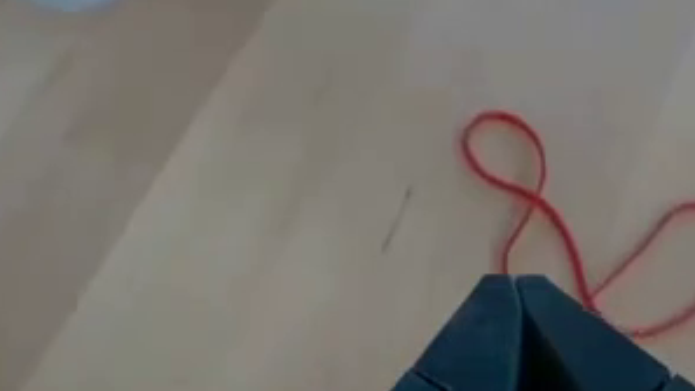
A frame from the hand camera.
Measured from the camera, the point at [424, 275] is 24.2 cm away.
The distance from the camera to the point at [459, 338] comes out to 8.3 cm.
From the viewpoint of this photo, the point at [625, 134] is 25.9 cm away.
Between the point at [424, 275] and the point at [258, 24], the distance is 10.2 cm.
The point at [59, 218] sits 24.1 cm from the camera.
